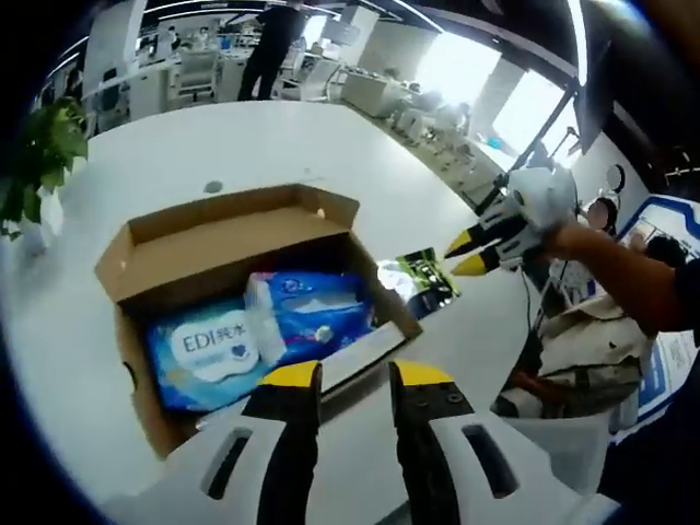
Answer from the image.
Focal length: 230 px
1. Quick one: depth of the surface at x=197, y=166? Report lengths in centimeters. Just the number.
38.5
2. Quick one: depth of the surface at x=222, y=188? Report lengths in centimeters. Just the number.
37.4
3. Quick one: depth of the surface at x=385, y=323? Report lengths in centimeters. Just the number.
27.1
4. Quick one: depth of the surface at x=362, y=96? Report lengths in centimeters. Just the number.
332.9
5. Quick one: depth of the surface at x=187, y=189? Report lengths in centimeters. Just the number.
34.1
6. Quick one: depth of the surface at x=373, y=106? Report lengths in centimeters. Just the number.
332.5
